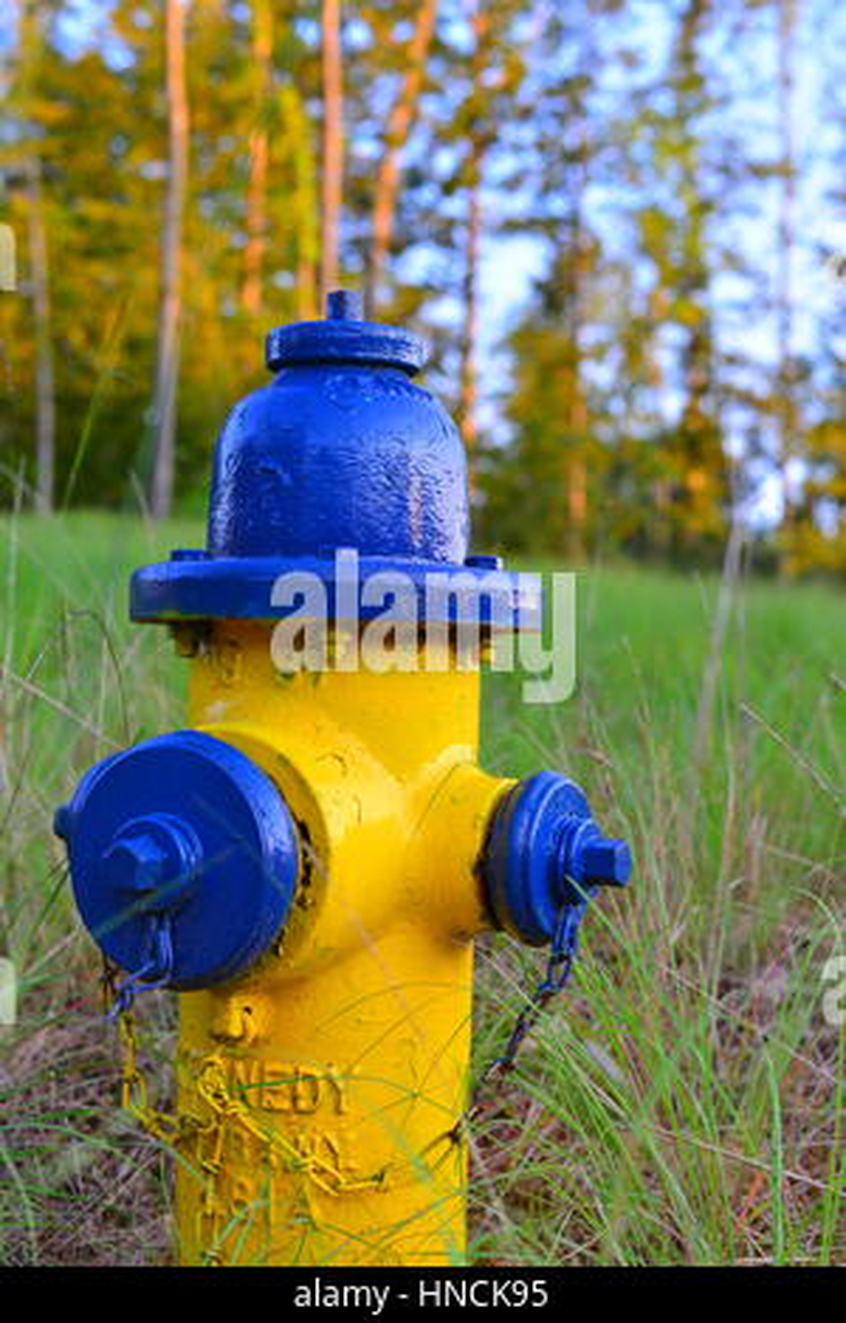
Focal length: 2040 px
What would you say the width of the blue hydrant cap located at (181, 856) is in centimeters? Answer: 15
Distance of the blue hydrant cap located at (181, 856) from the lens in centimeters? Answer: 126
